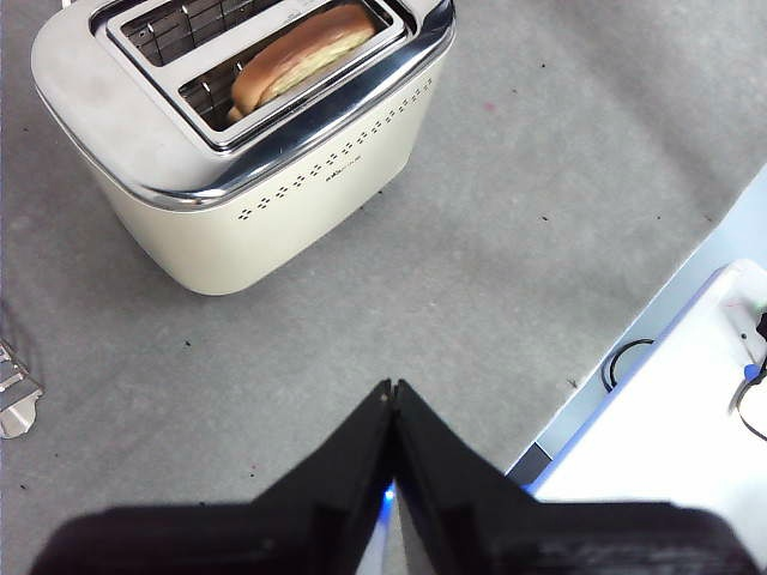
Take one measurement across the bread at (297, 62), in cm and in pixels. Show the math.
Actual size ≈ 2.9 cm
Edge pixels: (282, 37), (306, 78)
Size in pixels = √((306 − 282)² + (78 − 37)²) = 48 px
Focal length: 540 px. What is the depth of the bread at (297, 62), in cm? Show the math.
Depth = focal length × actual size ÷ size in pixels = 540 × 2.9 ÷ 48 = 32.6 cm
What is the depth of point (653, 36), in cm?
64.2
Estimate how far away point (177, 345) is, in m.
0.436
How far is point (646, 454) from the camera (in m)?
0.473
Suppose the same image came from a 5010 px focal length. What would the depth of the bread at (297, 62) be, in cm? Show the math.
Depth = focal length × actual size ÷ size in pixels = 5010 × 2.9 ÷ 48 = 302.7 cm
